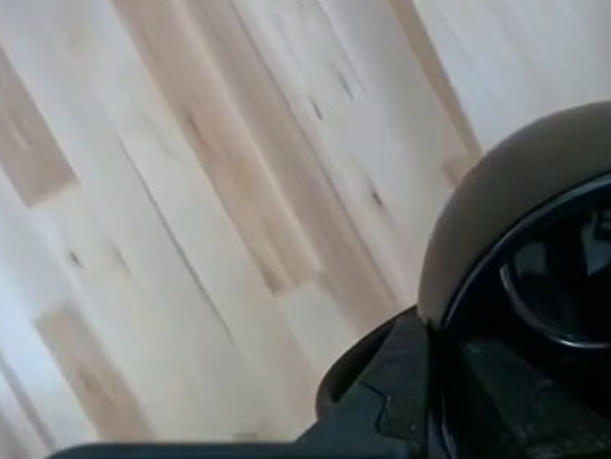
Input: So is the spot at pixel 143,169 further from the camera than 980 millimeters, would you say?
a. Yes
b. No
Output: b. No
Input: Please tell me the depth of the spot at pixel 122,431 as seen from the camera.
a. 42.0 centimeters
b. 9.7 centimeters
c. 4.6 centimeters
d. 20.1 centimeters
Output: a. 42.0 centimeters
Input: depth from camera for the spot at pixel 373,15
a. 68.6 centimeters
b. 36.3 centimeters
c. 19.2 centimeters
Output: b. 36.3 centimeters
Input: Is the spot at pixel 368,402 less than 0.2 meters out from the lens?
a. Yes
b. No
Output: a. Yes
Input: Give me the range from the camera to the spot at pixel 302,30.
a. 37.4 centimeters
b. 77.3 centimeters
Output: a. 37.4 centimeters
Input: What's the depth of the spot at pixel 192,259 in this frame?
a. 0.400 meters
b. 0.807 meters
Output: a. 0.400 meters
